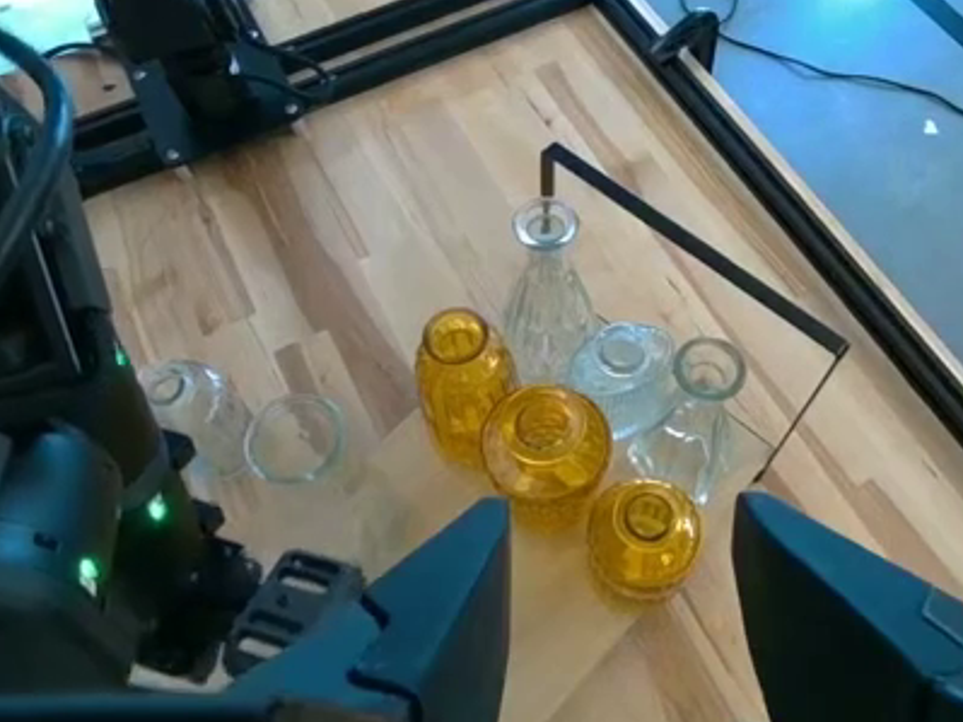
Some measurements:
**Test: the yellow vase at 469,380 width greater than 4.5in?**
no

